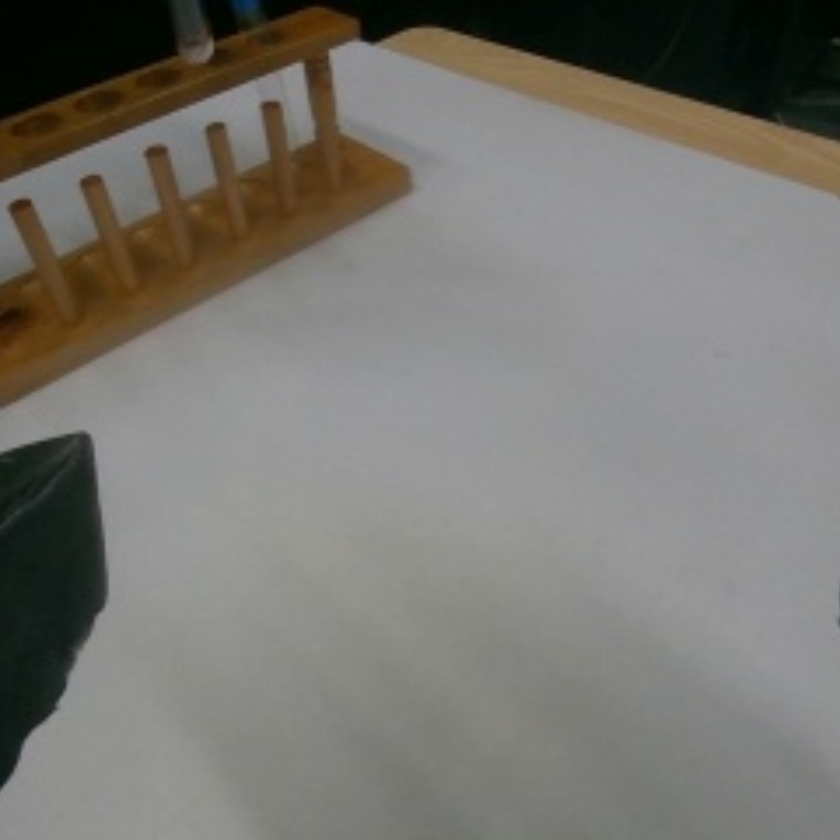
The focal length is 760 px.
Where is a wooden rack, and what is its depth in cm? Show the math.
Position in the image: (33, 323)
Endpoints: (97, 89), (181, 308)
Size in pixels = √((181 − 97)² + (308 − 89)²) = 235 px
True size ≈ 10.3 cm
Distance = focal length × true size / size in pixels = 760 × 10.3 / 235 = 33.3 cm
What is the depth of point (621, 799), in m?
0.20
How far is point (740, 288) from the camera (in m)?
0.34
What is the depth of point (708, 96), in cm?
150.3
